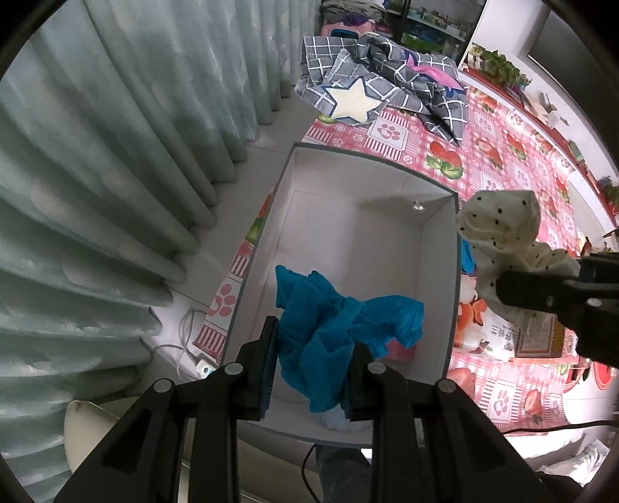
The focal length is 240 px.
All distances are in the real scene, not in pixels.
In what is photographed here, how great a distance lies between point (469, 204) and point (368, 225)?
0.222m

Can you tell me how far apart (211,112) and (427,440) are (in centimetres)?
86.3

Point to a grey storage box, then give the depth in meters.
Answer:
(455, 271), 0.211 meters

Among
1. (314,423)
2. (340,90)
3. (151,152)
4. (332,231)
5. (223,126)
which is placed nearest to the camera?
(314,423)

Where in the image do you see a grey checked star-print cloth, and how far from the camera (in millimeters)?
[379, 89], 342 millimeters

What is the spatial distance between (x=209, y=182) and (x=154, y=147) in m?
0.371

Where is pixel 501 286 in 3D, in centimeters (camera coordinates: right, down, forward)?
(10.6, 1.2, 9.4)

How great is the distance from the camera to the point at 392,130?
371 millimetres

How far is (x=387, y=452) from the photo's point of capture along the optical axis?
44 millimetres

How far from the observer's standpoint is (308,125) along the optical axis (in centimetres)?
108.1

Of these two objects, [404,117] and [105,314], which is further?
[105,314]

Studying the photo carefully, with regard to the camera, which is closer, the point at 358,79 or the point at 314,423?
the point at 314,423

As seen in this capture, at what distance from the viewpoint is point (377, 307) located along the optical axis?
16.0 cm

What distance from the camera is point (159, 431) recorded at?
0.150 feet

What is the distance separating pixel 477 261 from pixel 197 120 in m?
0.768

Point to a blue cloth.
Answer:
(337, 325)

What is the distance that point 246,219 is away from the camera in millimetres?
935

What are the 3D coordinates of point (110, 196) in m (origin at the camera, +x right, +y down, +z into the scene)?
(-0.456, -0.159, 0.408)

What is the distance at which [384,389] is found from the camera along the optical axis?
6.7 centimetres

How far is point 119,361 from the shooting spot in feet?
1.853
